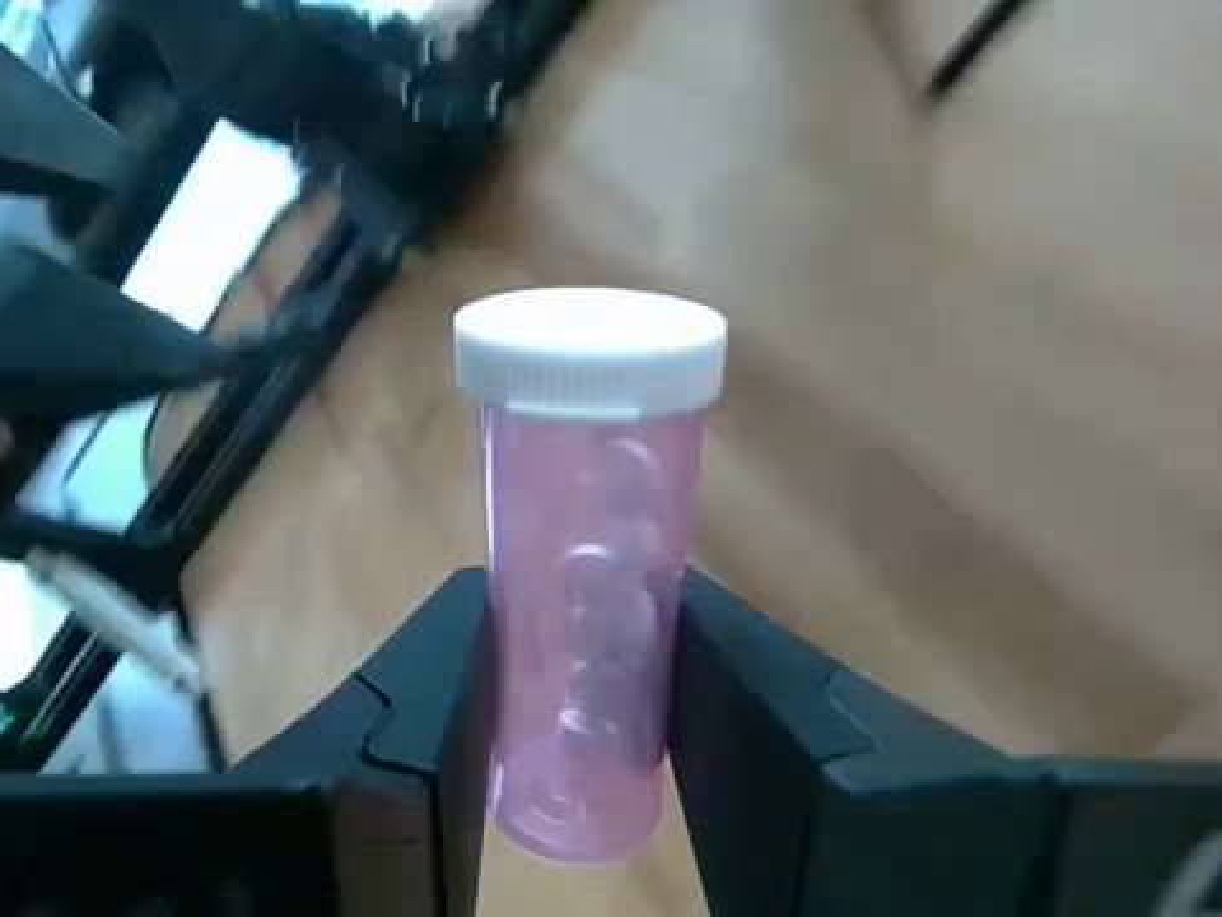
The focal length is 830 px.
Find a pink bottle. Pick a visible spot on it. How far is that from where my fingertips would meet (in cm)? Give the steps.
Where the fingertips would meet: pixel (580, 602), depth ≈ 10.9 cm
Pink bottle: pixel (589, 574), depth ≈ 8.5 cm
Ahead = object depth - fingertip depth = 8.5 - 10.9 = -2.4 cm
Right of the fingertips ≈ -0.1 cm
Down from the fingertips ≈ -0.7 cm
Total distance = √(ahead² + right² + down²) = √((-2.4)² + (-0.1)² + (-0.7)²) = 2.5 cm
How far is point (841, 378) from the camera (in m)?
0.326
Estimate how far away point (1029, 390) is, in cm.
27.9
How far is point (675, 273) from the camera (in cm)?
39.7
